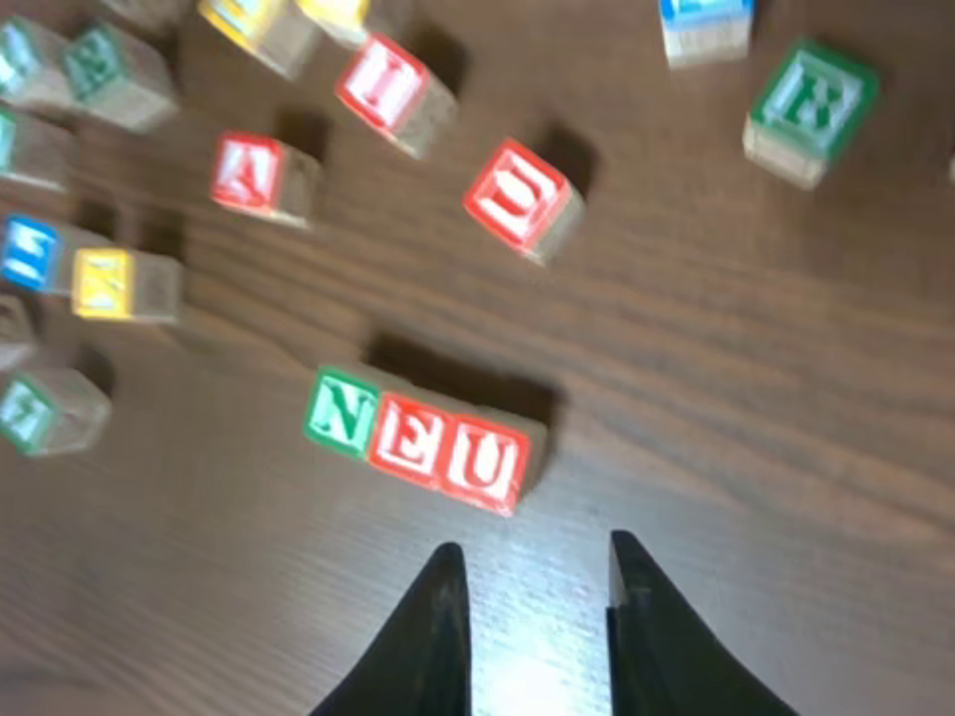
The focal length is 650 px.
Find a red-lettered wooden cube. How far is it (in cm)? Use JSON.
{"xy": [522, 199], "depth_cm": 23.3}
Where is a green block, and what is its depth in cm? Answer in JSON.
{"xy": [818, 98], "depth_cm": 20.5}
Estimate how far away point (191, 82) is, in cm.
30.9
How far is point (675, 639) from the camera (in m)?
0.064
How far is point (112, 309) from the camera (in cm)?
28.4
